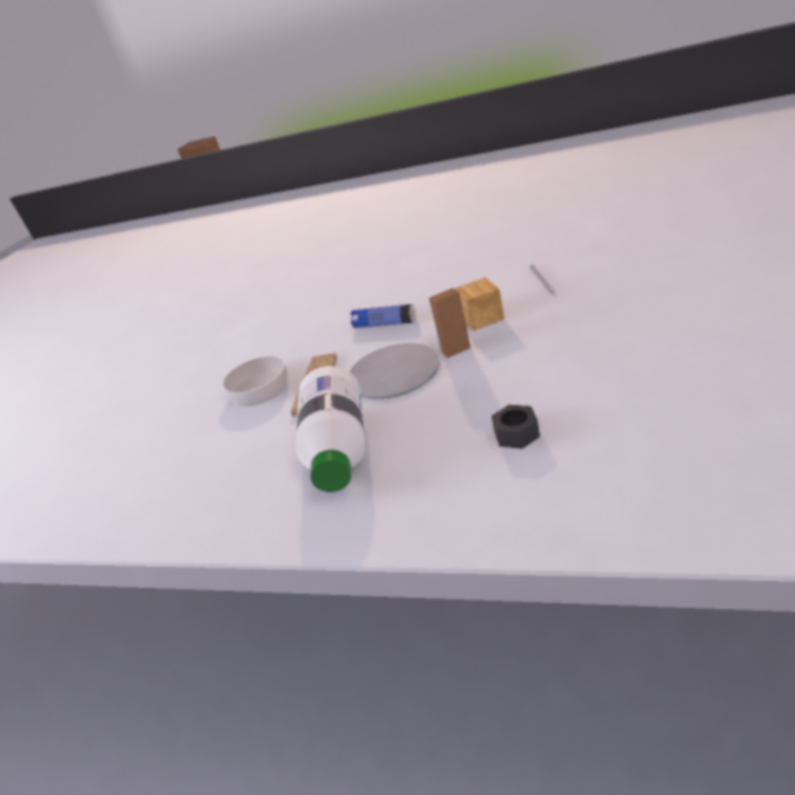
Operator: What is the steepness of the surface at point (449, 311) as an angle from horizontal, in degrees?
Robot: 90
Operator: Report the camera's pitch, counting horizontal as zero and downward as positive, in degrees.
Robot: 33
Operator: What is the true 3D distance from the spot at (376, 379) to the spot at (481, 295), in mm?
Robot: 133
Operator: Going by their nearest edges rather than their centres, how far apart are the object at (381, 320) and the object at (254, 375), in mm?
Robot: 91
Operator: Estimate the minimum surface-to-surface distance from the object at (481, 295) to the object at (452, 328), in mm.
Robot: 22
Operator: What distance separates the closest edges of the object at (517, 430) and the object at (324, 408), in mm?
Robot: 99
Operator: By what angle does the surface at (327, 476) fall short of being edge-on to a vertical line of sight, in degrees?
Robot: 0
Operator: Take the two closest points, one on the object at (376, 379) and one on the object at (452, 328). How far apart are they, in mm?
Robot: 5
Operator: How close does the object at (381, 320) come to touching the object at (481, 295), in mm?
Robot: 49
